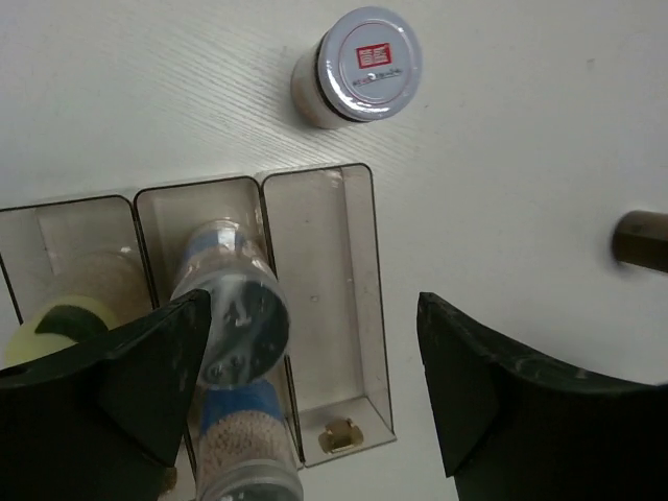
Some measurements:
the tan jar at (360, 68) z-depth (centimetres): 23
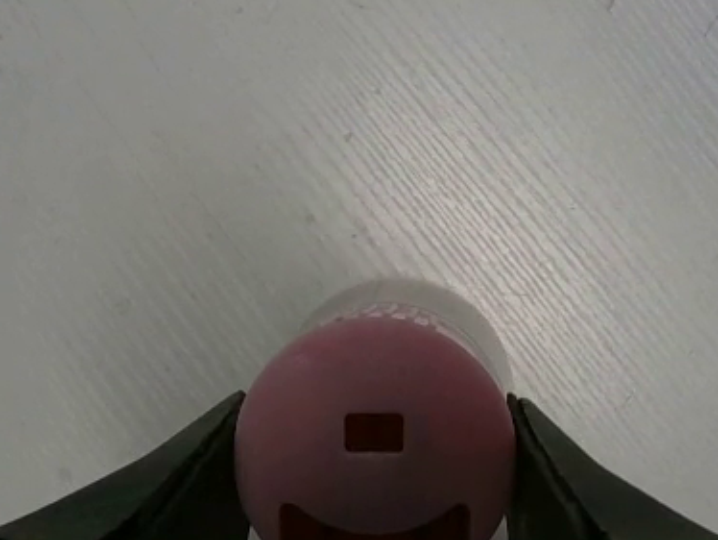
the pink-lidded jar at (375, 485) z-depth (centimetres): 12
